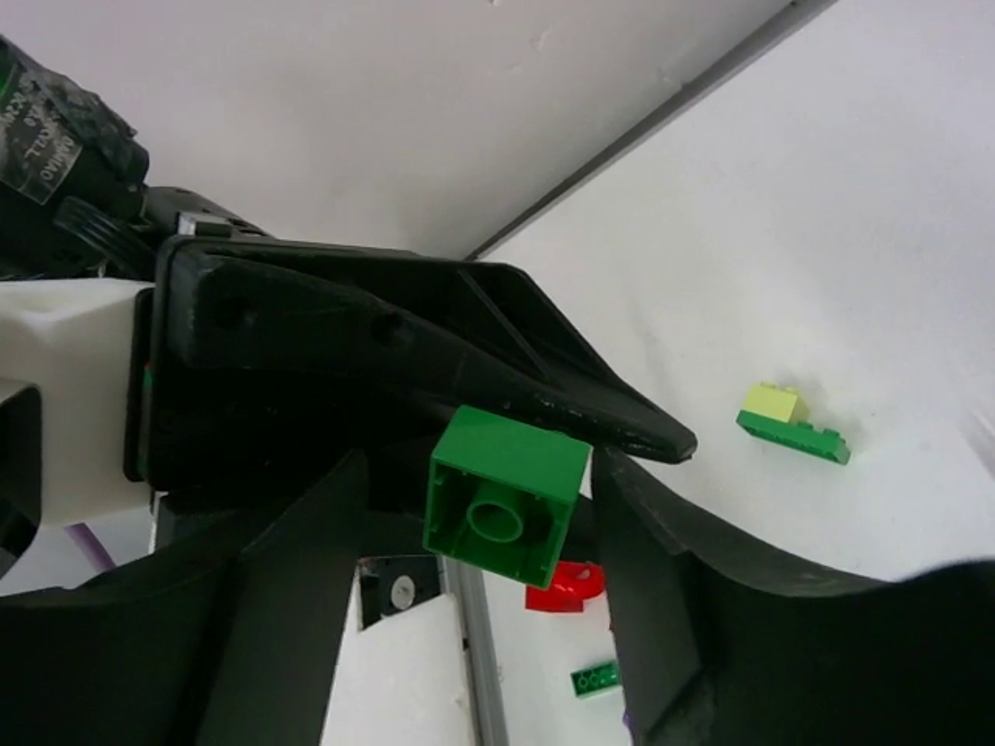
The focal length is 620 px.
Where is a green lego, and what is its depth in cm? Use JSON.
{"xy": [506, 477], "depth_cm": 12.7}
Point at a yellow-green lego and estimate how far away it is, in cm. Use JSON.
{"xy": [775, 403], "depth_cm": 39.0}
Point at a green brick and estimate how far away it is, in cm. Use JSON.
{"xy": [596, 679], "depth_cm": 42.2}
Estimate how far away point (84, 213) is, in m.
0.169
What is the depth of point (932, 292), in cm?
38.3
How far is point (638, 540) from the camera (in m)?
0.096
